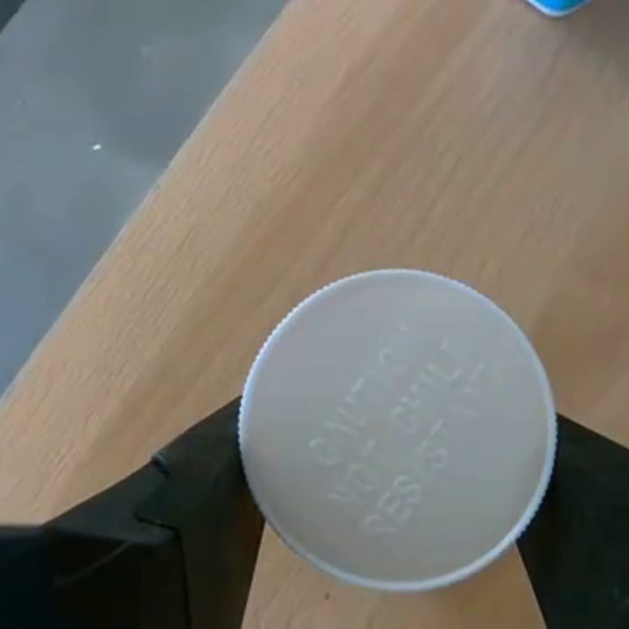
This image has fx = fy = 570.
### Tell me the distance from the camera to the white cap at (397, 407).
0.078 m

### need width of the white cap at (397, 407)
0.043 m

